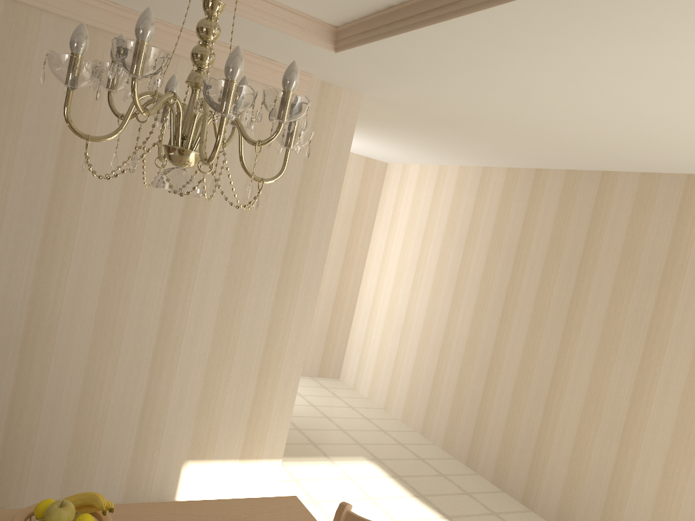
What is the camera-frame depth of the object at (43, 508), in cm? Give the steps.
Opposite edges: (50, 498), (36, 519)
Physical span across the view ≈ 6.2 cm
Span in pixels = √((50 - 36)² + (519 - 498)²) = 25 px
Focal length ≈ 600 px
Distance from the camera = focal length · physical span / span in pixels = 600 · 6.2 / 25 = 148.8 cm
